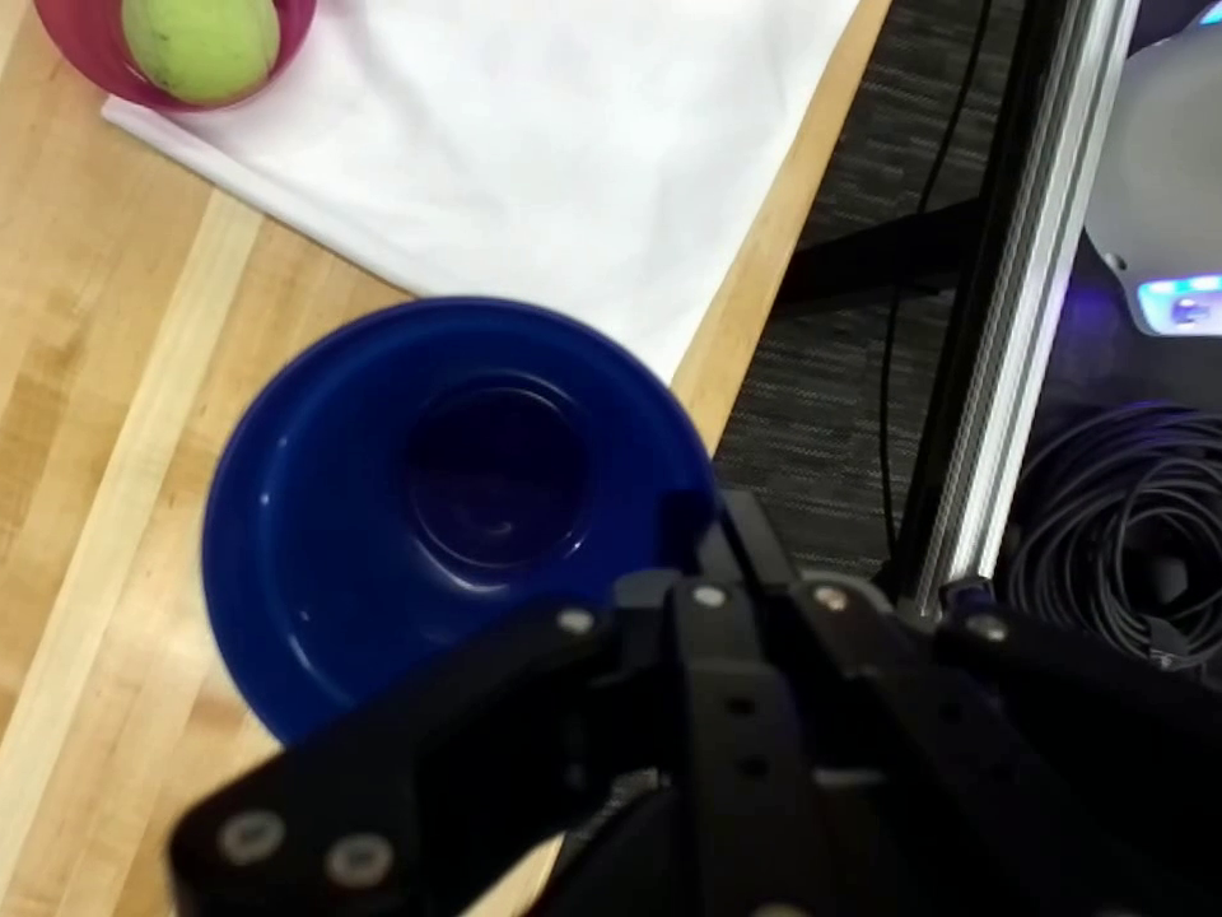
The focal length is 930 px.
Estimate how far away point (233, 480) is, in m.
0.179
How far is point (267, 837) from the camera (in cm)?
8.3
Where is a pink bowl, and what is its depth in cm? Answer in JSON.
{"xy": [96, 40], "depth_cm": 41.9}
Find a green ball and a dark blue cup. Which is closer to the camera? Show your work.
Green ball: at (203, 42), depth ~ 38.6 cm
Dark blue cup: at (463, 450), depth ~ 21.1 cm
Comparison: 21.1 < 38.6
Answer: dark blue cup
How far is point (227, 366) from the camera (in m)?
0.463
